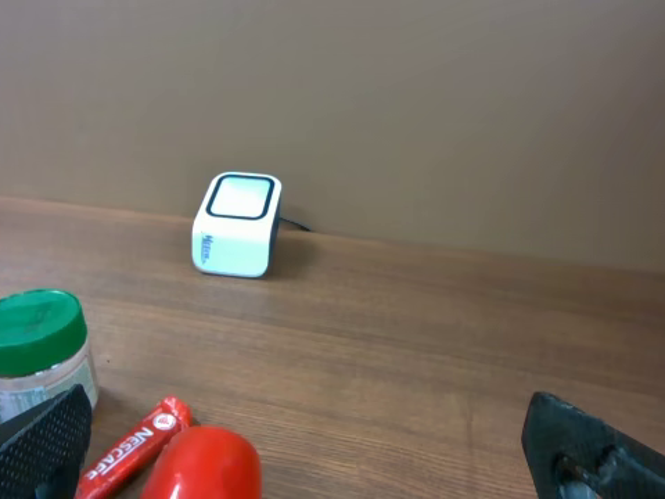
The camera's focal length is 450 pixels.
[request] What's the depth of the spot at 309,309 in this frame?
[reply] About 0.465 meters.
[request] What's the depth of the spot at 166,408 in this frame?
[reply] About 0.310 meters.
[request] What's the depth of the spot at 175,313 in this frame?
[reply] About 0.440 meters.
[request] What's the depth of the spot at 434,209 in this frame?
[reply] About 0.613 meters.
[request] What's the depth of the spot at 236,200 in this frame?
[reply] About 0.529 meters.
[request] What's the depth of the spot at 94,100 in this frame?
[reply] About 0.603 meters.
